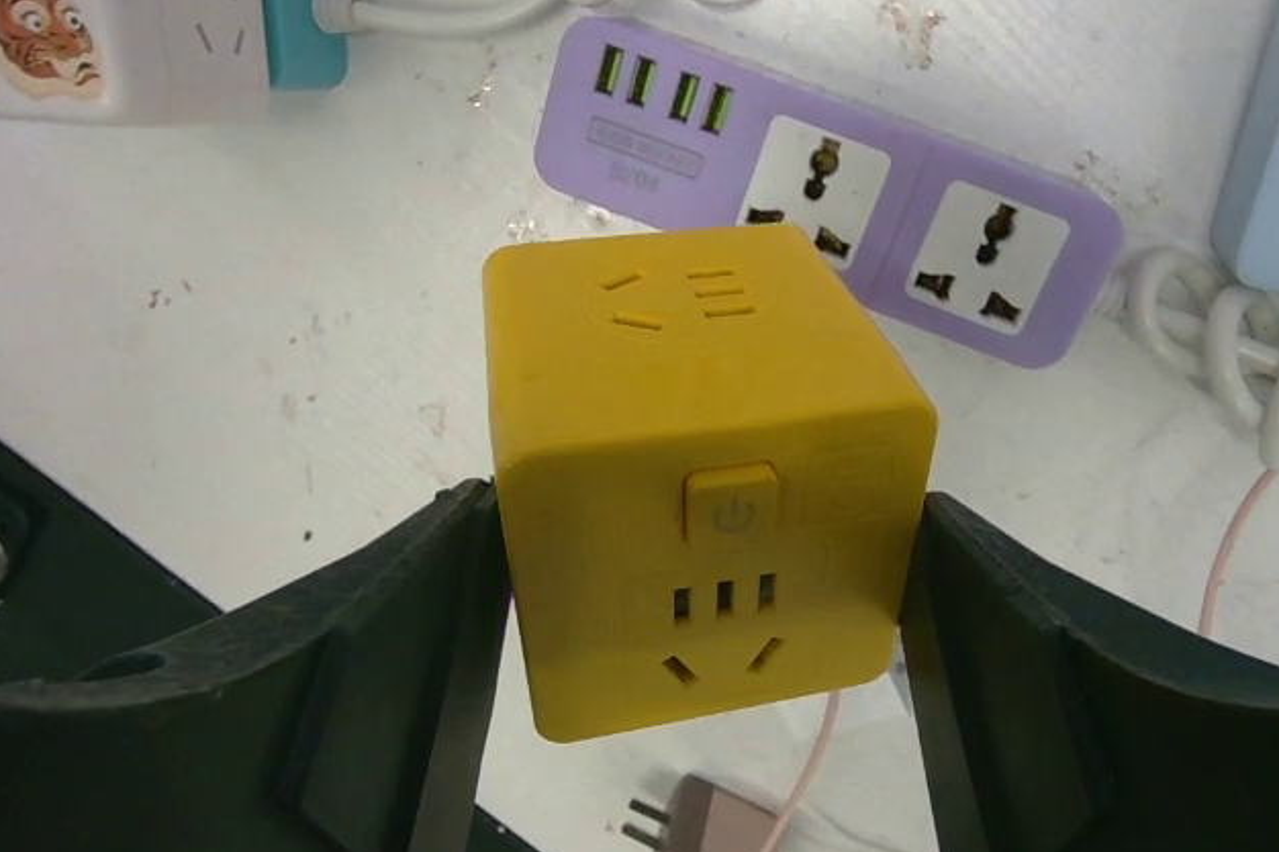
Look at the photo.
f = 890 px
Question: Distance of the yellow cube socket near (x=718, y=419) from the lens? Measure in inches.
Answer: In camera coordinates, the yellow cube socket near (x=718, y=419) has a depth of 4.4 inches.

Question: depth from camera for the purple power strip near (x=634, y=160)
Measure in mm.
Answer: The purple power strip near (x=634, y=160) has a depth from the camera of 246 millimeters.

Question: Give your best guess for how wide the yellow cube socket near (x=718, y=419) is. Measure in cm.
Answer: The real-world width of the yellow cube socket near (x=718, y=419) is close to 5.7 centimeters.

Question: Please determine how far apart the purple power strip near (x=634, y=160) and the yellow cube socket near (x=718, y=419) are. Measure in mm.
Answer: The straight-line distance between the purple power strip near (x=634, y=160) and the yellow cube socket near (x=718, y=419) is 152 millimeters.

